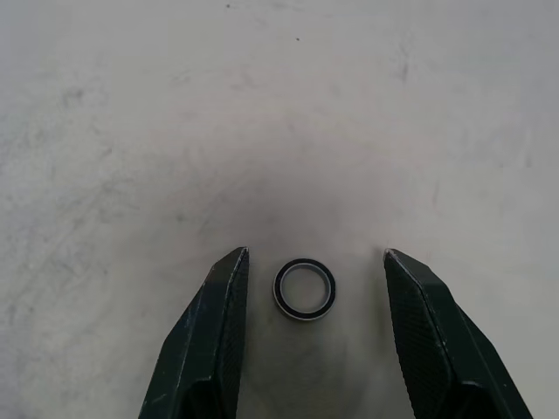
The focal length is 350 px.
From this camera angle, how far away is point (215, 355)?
0.064 meters

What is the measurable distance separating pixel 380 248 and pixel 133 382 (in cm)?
8.3

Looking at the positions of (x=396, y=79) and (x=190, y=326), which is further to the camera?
(x=396, y=79)

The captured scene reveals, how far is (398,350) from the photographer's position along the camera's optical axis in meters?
0.089

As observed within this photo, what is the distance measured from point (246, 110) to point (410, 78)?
0.074m

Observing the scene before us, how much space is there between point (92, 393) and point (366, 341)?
0.076m

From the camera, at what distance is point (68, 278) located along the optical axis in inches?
4.11

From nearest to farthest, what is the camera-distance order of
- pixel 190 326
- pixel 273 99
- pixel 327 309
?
pixel 190 326, pixel 327 309, pixel 273 99

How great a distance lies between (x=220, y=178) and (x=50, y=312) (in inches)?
2.58

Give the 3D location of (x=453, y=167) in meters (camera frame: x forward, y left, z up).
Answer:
(0.131, -0.067, 0.016)

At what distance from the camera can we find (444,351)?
66mm

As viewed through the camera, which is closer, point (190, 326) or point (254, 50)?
point (190, 326)

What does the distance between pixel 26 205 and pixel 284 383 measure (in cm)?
10.0

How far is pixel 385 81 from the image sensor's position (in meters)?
0.148

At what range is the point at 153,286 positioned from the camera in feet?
0.345

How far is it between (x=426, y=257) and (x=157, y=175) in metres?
0.095

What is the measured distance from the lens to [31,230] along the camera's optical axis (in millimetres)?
110

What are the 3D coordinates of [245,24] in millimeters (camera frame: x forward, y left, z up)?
(156, 14, 84)

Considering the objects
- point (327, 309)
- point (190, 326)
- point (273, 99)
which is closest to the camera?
point (190, 326)

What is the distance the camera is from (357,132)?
0.134 metres

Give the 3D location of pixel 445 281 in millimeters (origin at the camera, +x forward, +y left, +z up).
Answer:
(111, -54, -23)

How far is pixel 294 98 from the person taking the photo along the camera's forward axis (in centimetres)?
13.9

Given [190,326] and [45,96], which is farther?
[45,96]
